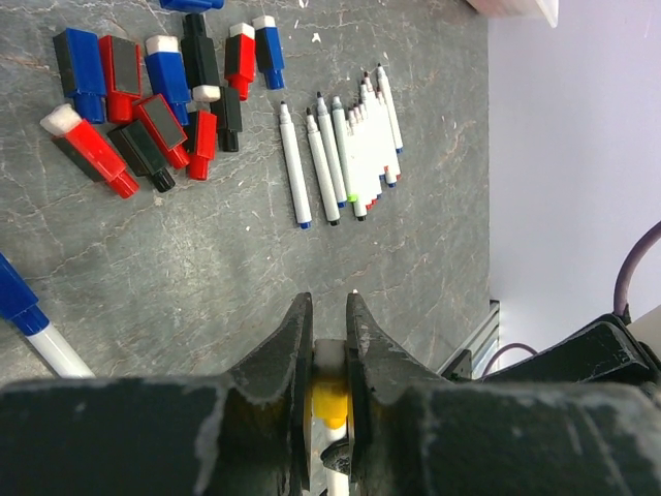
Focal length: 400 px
Measured in 3D, the distance from pixel (329, 169) to pixel (314, 169) is 1.4 cm.
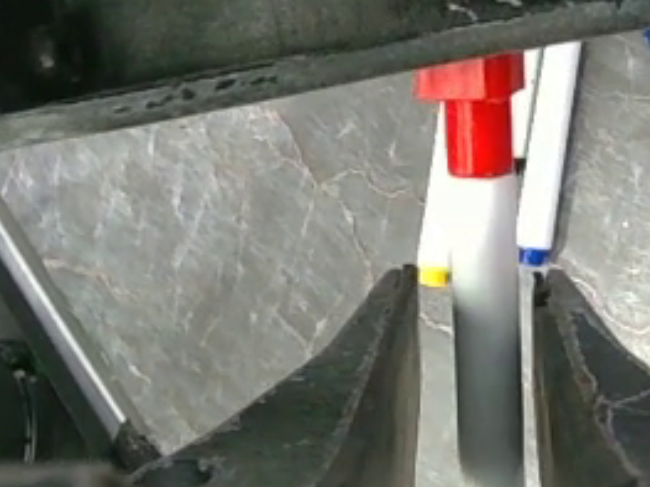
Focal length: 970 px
Measured in 3D, the distance from pixel (557, 290) to pixel (174, 243) is 25.3 cm.
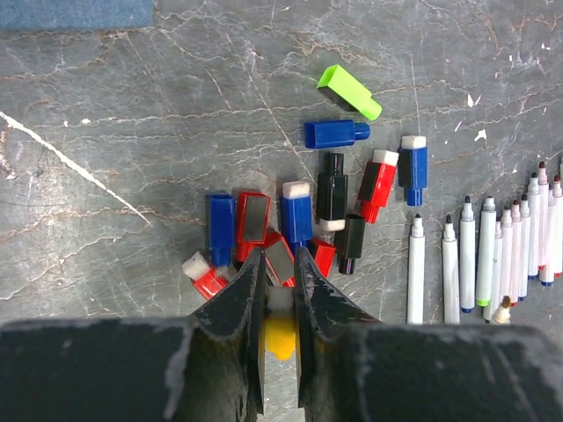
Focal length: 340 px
Measured in 3D, the distance from pixel (320, 323) to pixel (339, 110) is 13.4 cm.
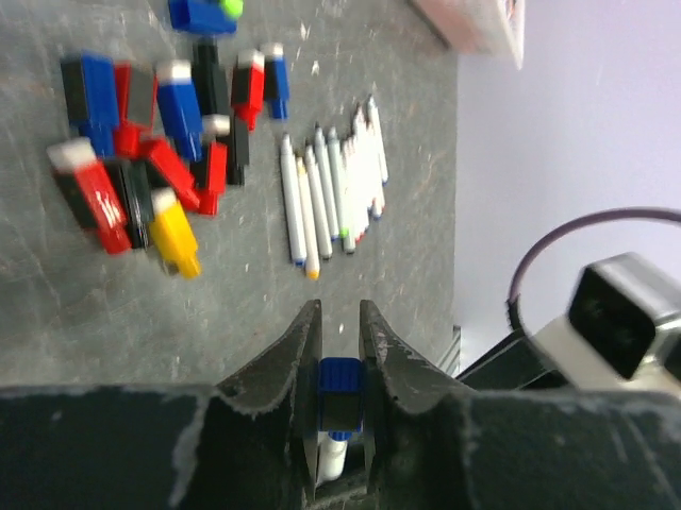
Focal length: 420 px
Measured in 3D, the distance from pixel (553, 295) to pixel (265, 287) is 65.3 cm.
